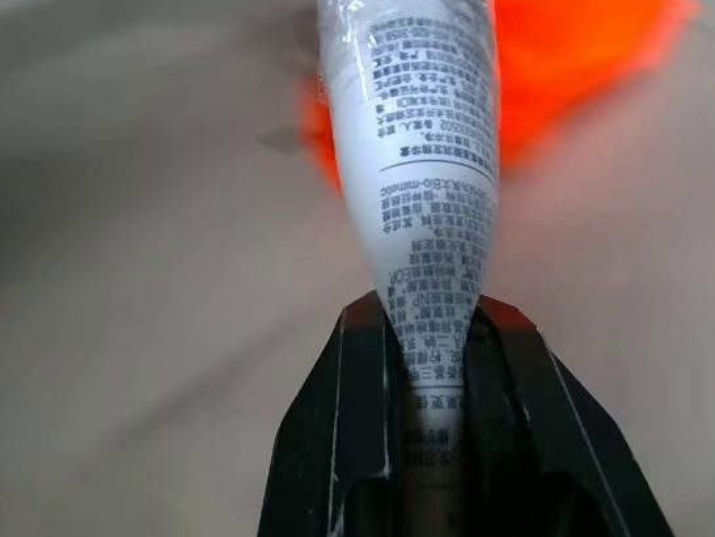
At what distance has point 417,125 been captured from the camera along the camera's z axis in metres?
0.08

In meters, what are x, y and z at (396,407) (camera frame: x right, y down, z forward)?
(0.005, 0.017, 0.063)

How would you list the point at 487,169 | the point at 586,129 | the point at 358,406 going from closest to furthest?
the point at 358,406 < the point at 487,169 < the point at 586,129

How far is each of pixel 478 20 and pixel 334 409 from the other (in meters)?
0.08

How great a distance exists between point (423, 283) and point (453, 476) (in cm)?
2.6

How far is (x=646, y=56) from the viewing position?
22.9 centimetres

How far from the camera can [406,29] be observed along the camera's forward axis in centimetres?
9.3

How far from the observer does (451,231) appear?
7.6 centimetres

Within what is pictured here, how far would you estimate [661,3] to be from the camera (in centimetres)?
24.8

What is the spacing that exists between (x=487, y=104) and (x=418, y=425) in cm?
5.8

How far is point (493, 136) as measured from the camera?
0.09 meters

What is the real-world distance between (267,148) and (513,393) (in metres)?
0.18

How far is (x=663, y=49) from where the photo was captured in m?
0.23

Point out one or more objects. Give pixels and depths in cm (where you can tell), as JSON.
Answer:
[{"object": "tube", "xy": [418, 118], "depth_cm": 8.5}, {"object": "pouch", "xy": [575, 41]}]

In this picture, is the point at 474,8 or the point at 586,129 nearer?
the point at 474,8

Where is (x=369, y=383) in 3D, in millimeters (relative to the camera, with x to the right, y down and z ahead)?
(2, 14, 64)

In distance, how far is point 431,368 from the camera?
0.07 metres

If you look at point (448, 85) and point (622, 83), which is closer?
point (448, 85)
